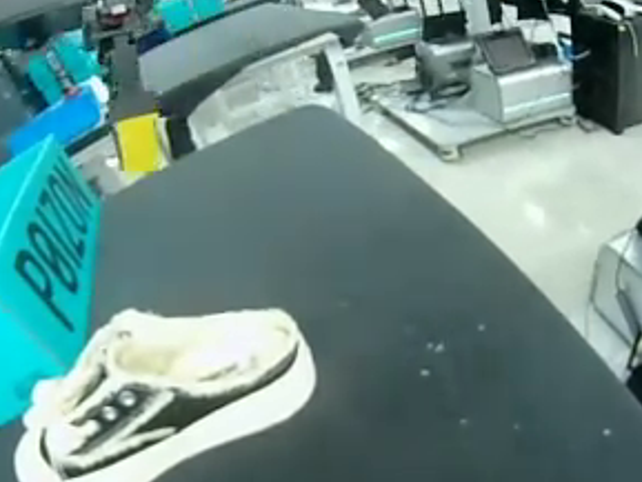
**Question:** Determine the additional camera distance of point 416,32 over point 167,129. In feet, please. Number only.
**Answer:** 5.4

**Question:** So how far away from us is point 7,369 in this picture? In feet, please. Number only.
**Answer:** 1.2

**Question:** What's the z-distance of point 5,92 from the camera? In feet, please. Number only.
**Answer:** 4.7

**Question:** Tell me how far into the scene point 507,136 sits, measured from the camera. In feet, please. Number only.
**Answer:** 6.5

